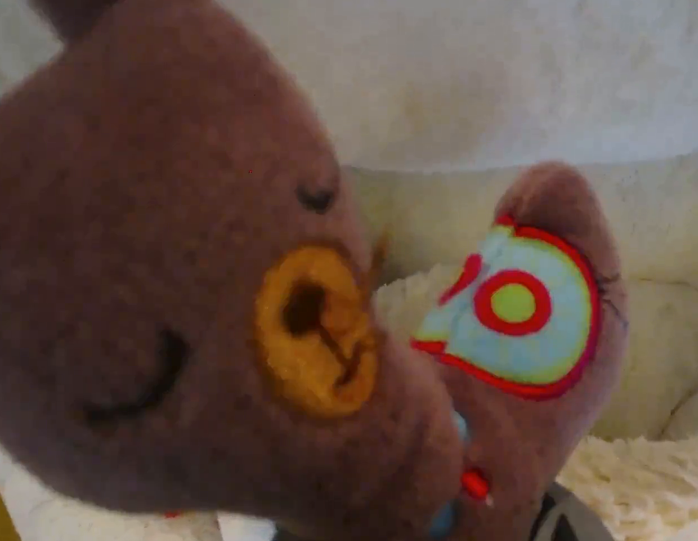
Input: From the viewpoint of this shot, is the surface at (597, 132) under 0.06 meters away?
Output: No.
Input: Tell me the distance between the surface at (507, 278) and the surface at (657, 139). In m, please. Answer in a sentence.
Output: A straight line from the surface at (507, 278) to the surface at (657, 139) would be 0.098 meters long.
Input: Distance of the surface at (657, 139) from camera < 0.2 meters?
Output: Yes.
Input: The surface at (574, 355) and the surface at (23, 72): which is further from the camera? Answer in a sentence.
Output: Looking at the surface at (574, 355) and the surface at (23, 72), the one further back is the surface at (23, 72).
